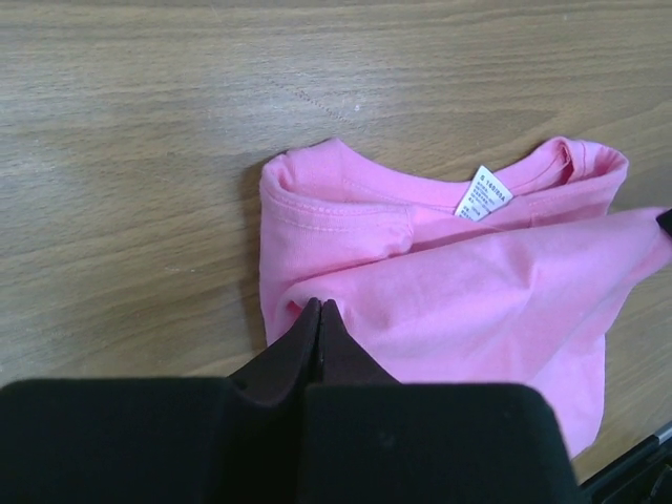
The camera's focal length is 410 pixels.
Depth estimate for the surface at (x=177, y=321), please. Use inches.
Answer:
6.9
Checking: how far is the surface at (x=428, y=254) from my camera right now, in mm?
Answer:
191
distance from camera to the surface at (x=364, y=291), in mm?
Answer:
171
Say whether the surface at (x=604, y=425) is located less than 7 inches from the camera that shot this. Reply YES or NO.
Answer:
NO
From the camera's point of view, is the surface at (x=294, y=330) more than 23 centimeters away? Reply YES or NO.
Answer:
NO
